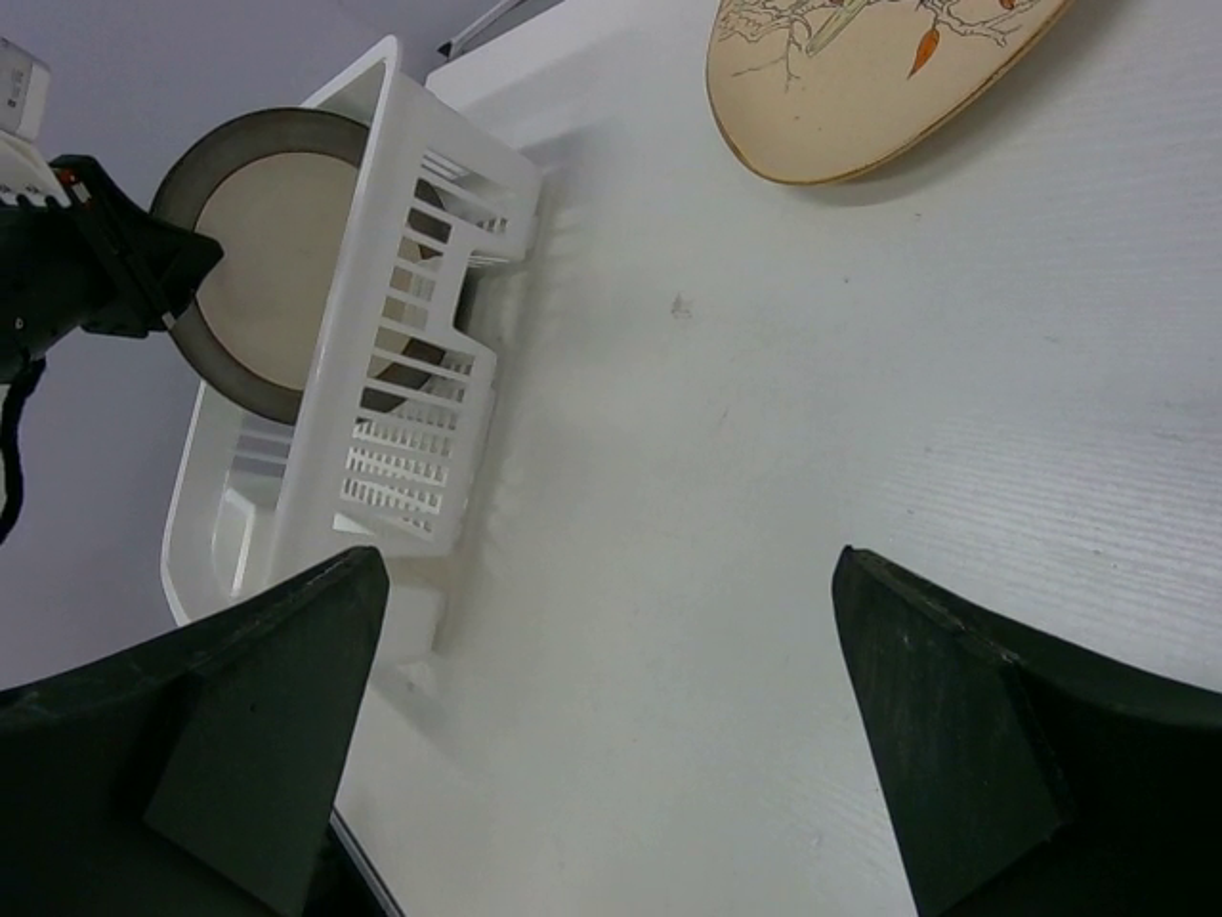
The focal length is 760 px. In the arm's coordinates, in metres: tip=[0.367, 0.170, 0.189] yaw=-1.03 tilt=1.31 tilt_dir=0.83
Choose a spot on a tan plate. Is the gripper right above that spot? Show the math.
Tan plate: at (825, 86)
Where the gripper would land: (996, 625)
Gap right in the picture: about -0.031 m
Gap up in the picture: about 0.257 m
Picture right, in the arm's axes = (cos(yaw), sin(yaw)) = (cos(-1.03), sin(-1.03)) = (0.515, -0.857)
Picture up, in the arm's axes = (-sin(yaw), cos(yaw)) = (0.857, 0.515)
Move = gap right * picture right + gap up * picture up = -0.031 * (0.515, -0.857) + 0.257 * (0.857, 0.515) = (0.204, 0.159) m
Target = tip + move = (0.367, 0.170) + (0.204, 0.159) = (0.571, 0.329) m
Length of the move = sqrt(0.204^2 + 0.159^2) = 0.259 m
Lined up (within 0.02 m)? 0.259 >= 0.02, so no
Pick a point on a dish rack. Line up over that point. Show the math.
Dish rack: at (375, 463)
Where the gripper would land: (996, 625)
Gap right in the picture: about -0.351 m
Gap up in the picture: about 0.129 m
Picture right, in the arm's axes = (cos(yaw), sin(yaw)) = (cos(-1.03), sin(-1.03)) = (0.515, -0.857)
Picture up, in the arm's axes = (-sin(yaw), cos(yaw)) = (0.857, 0.515)
Move = gap right * picture right + gap up * picture up = -0.351 * (0.515, -0.857) + 0.129 * (0.857, 0.515) = (-0.070, 0.367) m
Target = tip + move = (0.367, 0.170) + (-0.070, 0.367) = (0.297, 0.537) m
Length of the move = sqrt((-0.070)^2 + 0.367^2) = 0.374 m
Lined up before moving (within 0.02 m)? 0.374 >= 0.02, so no
